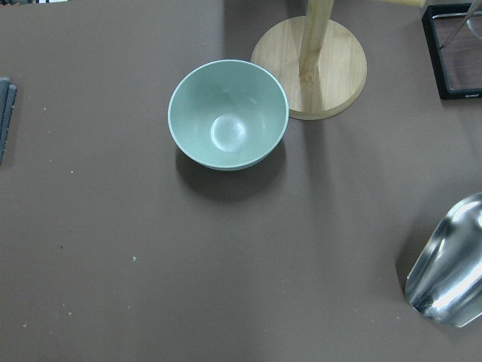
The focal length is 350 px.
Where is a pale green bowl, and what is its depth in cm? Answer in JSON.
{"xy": [228, 111], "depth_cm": 43.3}
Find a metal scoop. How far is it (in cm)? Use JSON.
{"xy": [444, 280], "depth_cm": 35.5}
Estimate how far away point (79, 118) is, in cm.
45.5
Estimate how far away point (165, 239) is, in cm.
40.4
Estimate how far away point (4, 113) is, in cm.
45.4
